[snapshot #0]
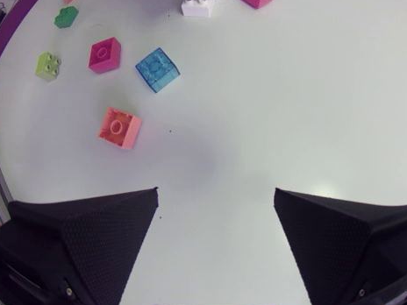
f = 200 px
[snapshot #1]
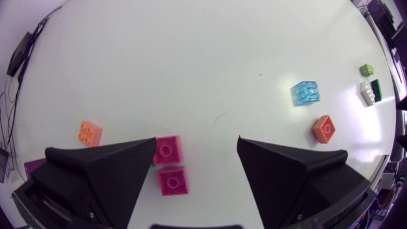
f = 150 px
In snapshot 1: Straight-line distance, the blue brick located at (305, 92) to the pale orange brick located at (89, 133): thirty-one centimetres.
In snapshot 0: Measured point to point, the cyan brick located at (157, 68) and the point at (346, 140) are twenty centimetres apart.
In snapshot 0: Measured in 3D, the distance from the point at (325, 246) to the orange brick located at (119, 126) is nineteen centimetres.
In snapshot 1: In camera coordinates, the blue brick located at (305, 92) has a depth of seventeen centimetres.
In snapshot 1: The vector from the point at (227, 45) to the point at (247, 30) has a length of five centimetres.
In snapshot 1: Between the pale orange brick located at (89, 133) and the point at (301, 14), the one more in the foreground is the pale orange brick located at (89, 133).
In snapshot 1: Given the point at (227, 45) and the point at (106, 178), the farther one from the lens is the point at (227, 45).
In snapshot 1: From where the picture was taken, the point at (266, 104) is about nineteen centimetres away.
